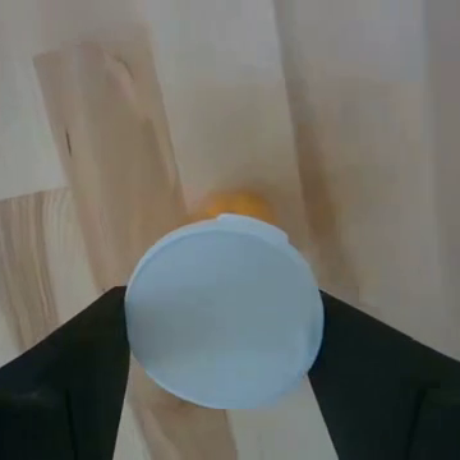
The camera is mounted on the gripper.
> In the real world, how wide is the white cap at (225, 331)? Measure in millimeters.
Around 45 millimeters, I'd say.
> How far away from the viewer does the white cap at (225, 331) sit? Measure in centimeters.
9.3 centimeters from the camera.
